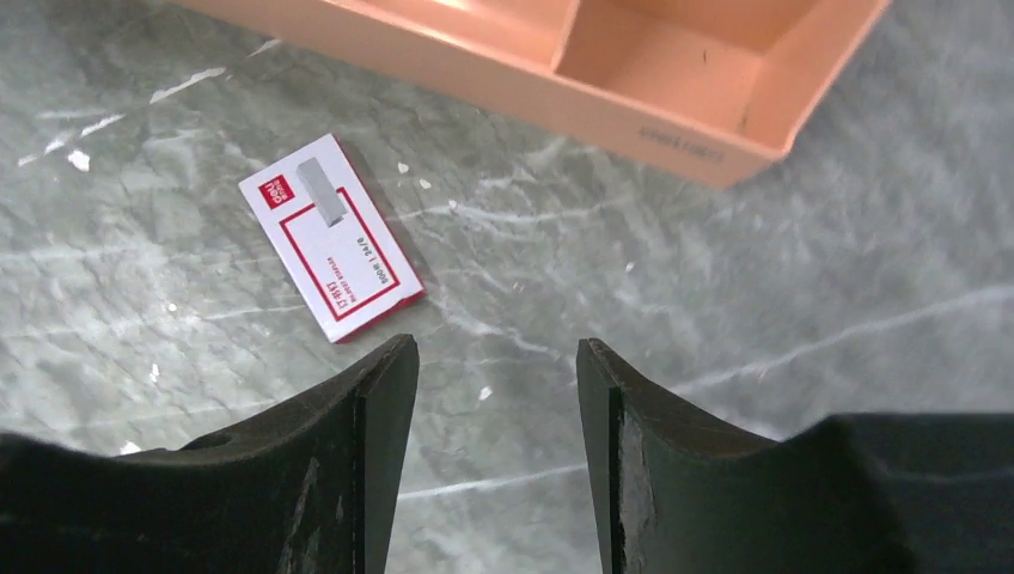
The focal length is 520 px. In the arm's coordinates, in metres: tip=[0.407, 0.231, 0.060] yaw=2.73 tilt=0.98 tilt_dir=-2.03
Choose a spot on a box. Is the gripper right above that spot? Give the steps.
Box: at (333, 239)
Going straight down, the gripper lands at: (491, 347)
Offset right in the image ≈ -0.059 m
Offset up in the image ≈ 0.038 m
Image right, in the arm's axes = (cos(yaw), sin(yaw)) = (cos(2.73), sin(2.73)) = (-0.916, 0.400)
Image up, in the arm's axes = (-sin(yaw), cos(yaw)) = (-0.400, -0.916)
Move = offset right × image right + offset up × image up = -0.059 × (-0.916, 0.400) + 0.038 × (-0.400, -0.916) = (0.039, -0.058) m
Target = tip + move = (0.407, 0.231) + (0.039, -0.058) = (0.446, 0.173) m
Distance to move = √(0.039² + (-0.058)²) = 0.070 m
Lined up (within 0.02 m)? 0.070 ≥ 0.02, so no
